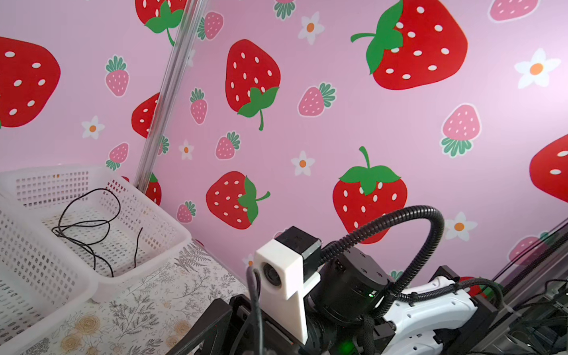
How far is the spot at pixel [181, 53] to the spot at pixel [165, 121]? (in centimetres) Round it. 20
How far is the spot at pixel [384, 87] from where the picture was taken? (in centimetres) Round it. 65
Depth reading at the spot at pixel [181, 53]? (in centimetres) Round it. 81
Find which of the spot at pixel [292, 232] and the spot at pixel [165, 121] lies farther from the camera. spot at pixel [165, 121]
